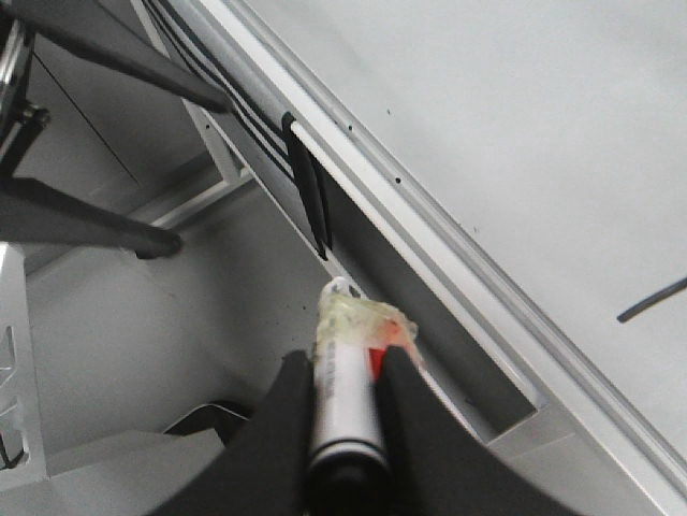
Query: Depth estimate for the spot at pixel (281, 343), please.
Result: It's 116.1 centimetres away.
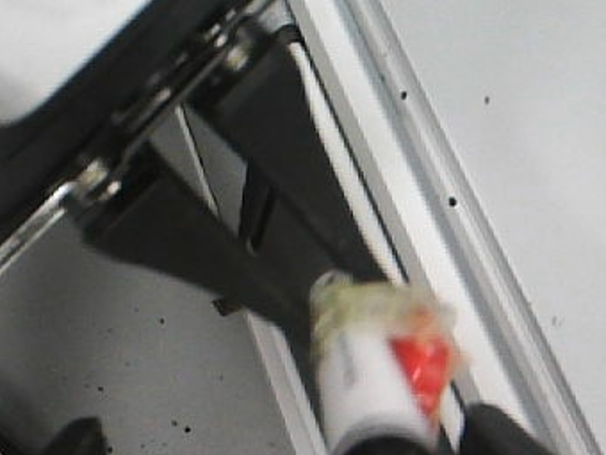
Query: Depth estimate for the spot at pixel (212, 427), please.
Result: It's 114.5 centimetres away.
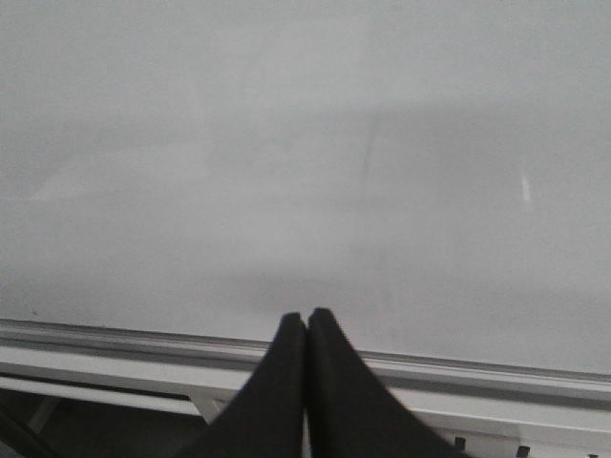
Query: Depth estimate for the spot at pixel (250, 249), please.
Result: It's 27.7 centimetres away.
